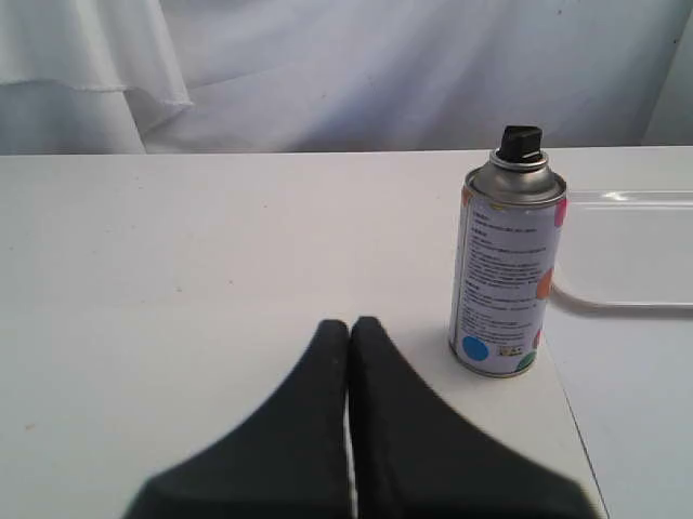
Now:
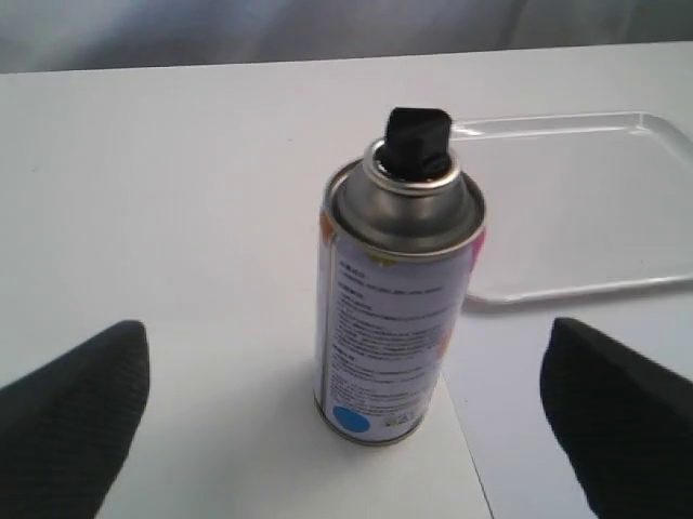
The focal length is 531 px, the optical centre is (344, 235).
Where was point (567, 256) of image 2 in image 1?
[666, 283]
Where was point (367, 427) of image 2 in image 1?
[486, 355]
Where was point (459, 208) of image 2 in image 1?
[548, 182]
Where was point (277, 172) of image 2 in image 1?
[427, 216]
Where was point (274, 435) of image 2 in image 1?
[419, 361]
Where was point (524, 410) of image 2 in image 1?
[614, 373]
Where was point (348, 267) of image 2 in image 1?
[477, 214]
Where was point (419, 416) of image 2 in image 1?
[525, 357]
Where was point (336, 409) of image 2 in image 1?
[464, 340]
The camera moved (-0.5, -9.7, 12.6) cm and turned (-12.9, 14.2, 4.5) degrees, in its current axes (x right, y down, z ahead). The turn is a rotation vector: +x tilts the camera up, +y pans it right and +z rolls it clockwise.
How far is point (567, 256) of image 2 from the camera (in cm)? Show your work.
Match in image 1: (666, 283)
Lens distortion: small
Without the rotation = (666, 283) rotated by (12.9, -14.2, -4.5) degrees = (506, 145)
Disparity in y = 145 − 256 = -111 px
Pixels from centre = 145 − 235 = -90 px
Depth = (focal length × move down − pixels from centre × move ahead) / disparity = (531 × (-9.7) − (-90) × 12.6) / (-111) = (-5150.7 − (-1134)) / (-111) = -4016.7 / (-111) = 36.2 cm
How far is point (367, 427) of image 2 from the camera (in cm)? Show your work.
Match in image 1: (486, 355)
Lens distortion: small
Without the rotation = (486, 355) rotated by (12.9, -14.2, -4.5) degrees = (353, 225)
Disparity in y = 225 − 427 = -202 px
Pixels from centre = 225 − 235 = -10 px
Depth = (focal length × move down − pixels from centre × move ahead) / disparity = (531 × (-9.7) − (-10) × 12.6) / (-202) = (-5150.7 − (-126)) / (-202) = -5024.7 / (-202) = 24.9 cm
